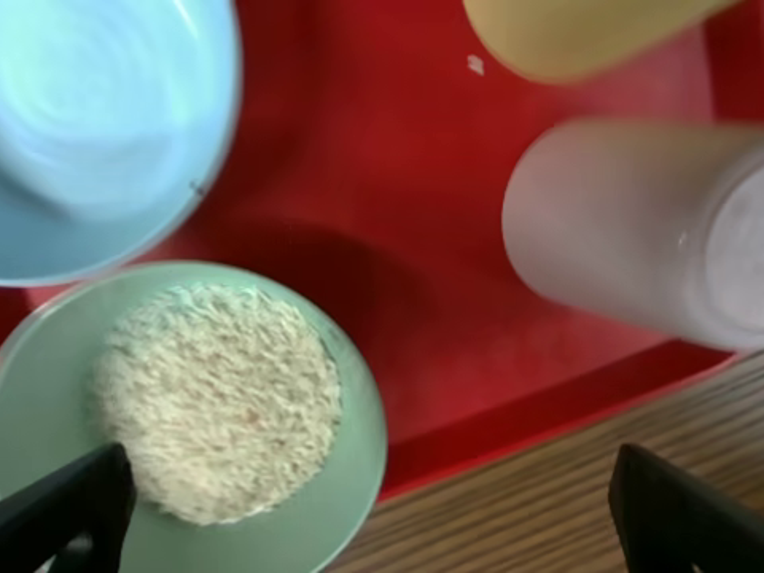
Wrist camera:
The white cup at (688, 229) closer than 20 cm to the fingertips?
yes
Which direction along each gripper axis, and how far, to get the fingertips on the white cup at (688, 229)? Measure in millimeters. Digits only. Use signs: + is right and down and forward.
74, -31, 44
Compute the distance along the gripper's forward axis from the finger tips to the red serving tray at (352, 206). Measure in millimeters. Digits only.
117
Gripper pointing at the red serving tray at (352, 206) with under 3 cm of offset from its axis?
yes
